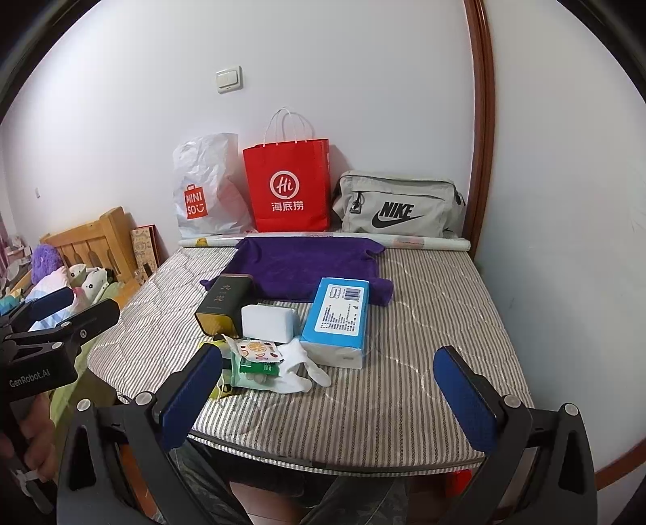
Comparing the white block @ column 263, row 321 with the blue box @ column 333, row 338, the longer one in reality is the blue box.
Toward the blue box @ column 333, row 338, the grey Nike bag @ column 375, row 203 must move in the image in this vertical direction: down.
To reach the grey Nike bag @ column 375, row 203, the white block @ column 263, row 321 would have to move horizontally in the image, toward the right.
